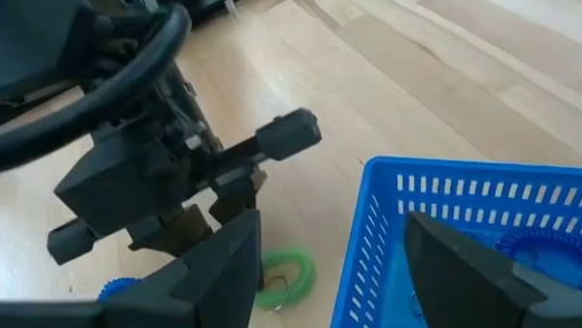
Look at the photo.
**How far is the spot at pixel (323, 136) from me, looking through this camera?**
Estimated at 319 millimeters.

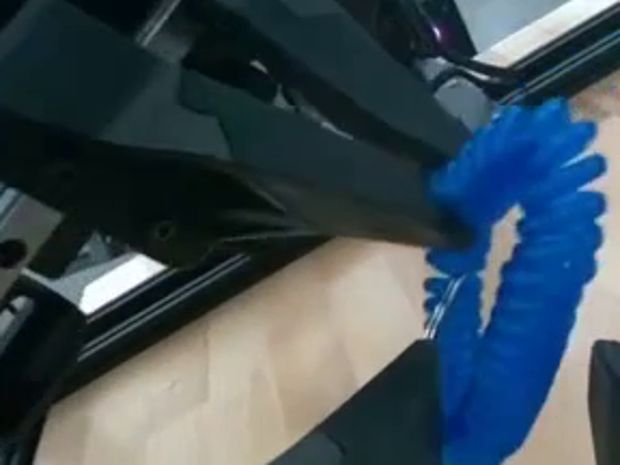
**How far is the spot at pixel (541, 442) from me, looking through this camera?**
Estimated at 277 millimeters.

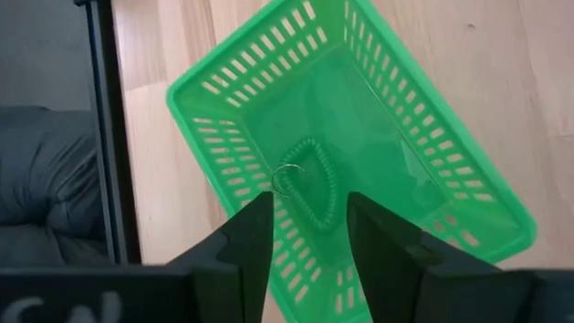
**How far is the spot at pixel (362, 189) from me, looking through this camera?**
Estimated at 177 millimeters.

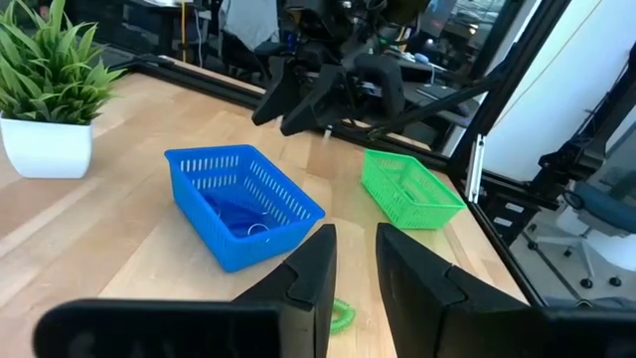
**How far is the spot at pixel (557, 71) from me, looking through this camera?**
Estimated at 2686 millimeters.

